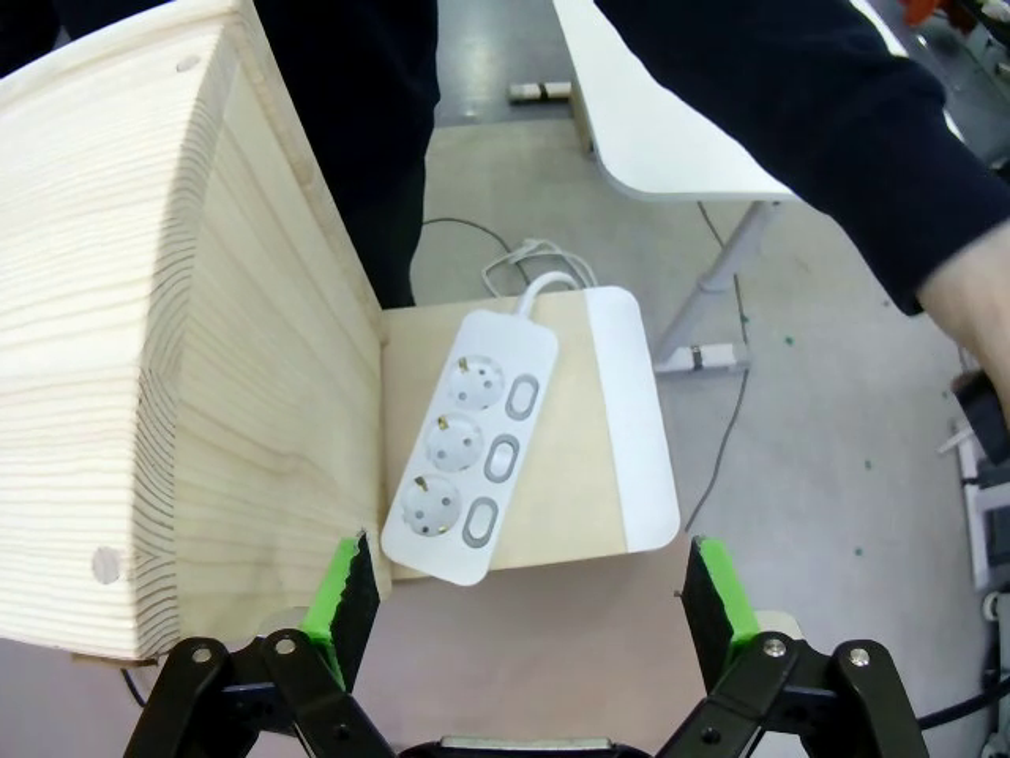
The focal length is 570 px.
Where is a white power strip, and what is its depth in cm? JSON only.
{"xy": [464, 466], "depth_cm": 35.4}
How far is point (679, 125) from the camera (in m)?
0.568
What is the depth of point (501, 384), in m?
0.370
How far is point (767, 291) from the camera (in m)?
1.495
